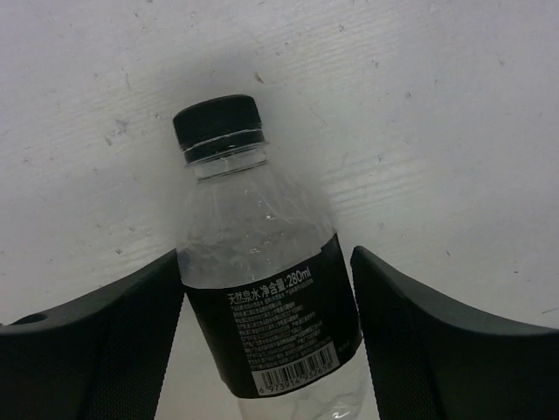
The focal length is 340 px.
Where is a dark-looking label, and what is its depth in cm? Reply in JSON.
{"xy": [280, 332], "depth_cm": 11.1}
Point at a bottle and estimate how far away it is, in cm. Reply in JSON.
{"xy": [265, 275], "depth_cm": 10.8}
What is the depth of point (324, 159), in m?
0.152
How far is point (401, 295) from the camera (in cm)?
9.0
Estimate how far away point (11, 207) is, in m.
0.145
